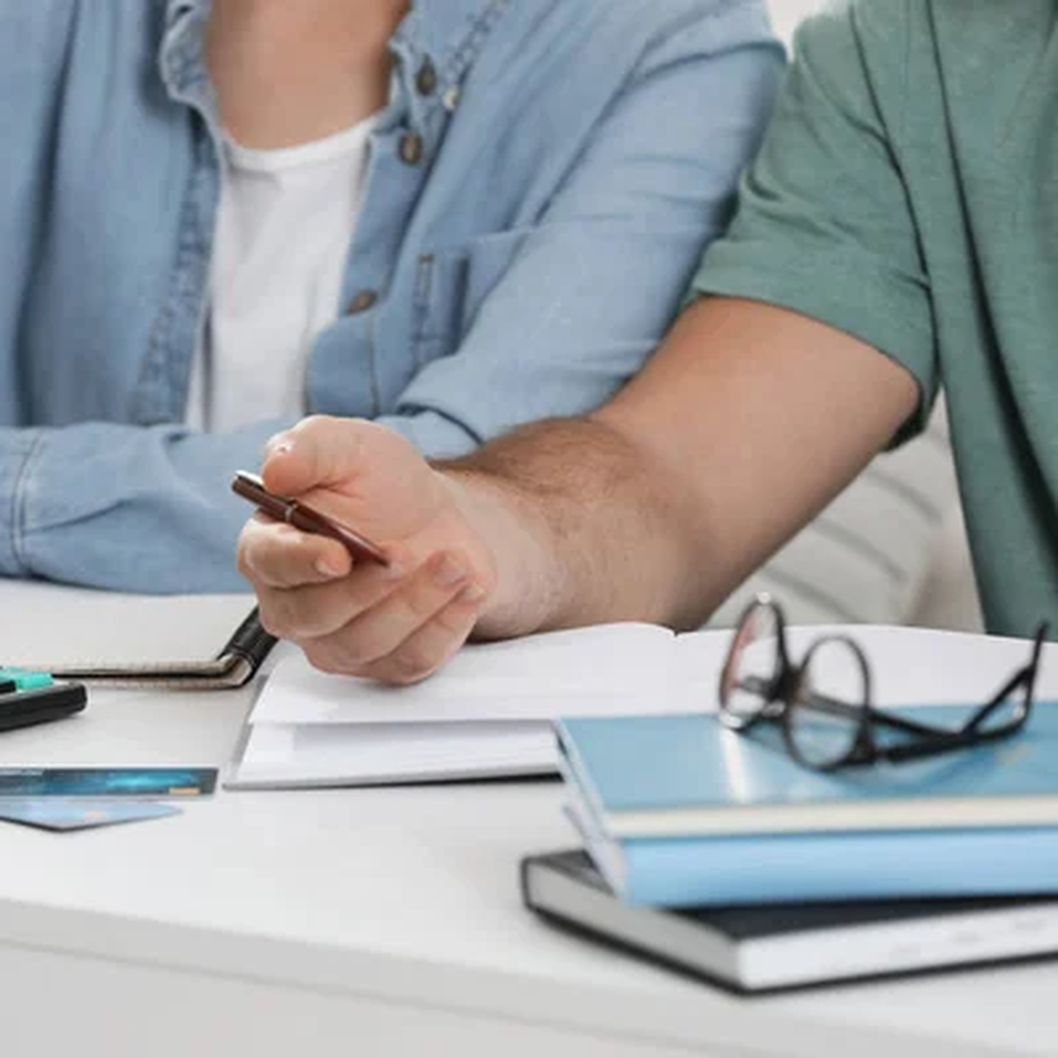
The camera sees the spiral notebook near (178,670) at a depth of 49.0 inches.
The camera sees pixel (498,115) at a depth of 64.8 inches.
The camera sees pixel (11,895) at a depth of 38.8 inches.
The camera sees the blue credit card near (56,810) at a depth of 42.1 inches.
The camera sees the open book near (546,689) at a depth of 44.3 inches.
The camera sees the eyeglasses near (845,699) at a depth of 38.1 inches.
